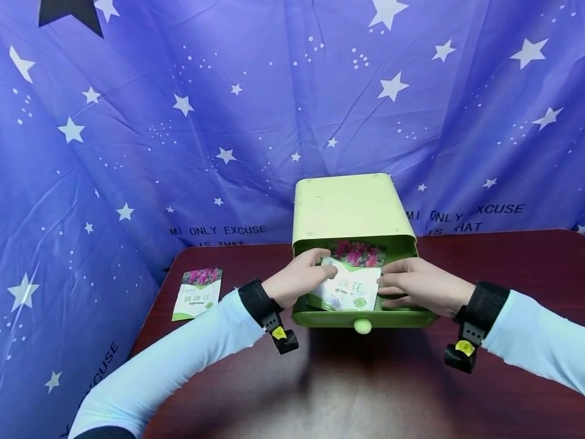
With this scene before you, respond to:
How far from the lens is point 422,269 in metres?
0.371

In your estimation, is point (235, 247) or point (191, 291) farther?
point (235, 247)

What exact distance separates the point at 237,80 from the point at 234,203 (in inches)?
12.46

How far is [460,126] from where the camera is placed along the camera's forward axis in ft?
1.891

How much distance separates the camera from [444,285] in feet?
1.089

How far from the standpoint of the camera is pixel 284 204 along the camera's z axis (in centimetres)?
68.9

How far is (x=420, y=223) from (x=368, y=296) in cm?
36.4

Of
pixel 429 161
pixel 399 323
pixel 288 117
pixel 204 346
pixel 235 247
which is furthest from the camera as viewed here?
pixel 235 247

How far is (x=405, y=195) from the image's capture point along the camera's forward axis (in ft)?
2.303

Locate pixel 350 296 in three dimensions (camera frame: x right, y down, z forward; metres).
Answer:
(0.091, 0.137, 0.461)

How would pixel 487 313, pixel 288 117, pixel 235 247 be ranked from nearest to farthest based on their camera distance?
pixel 487 313 < pixel 288 117 < pixel 235 247

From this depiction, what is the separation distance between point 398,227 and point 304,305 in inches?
8.18

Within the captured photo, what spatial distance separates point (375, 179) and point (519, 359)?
38.2cm

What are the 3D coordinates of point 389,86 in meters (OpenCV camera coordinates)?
(0.167, -0.255, 0.505)

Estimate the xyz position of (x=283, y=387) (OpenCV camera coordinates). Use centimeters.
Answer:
(-1.7, 32.2, 49.6)

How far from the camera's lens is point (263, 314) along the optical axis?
0.339m

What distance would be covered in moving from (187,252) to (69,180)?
0.403 meters

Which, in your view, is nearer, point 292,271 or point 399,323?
point 292,271

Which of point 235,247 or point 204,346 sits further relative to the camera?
point 235,247

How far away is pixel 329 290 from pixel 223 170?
37.7 centimetres

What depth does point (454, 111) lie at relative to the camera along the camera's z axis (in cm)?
53.7

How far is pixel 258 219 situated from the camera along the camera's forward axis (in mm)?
733

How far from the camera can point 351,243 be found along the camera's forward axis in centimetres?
52.7
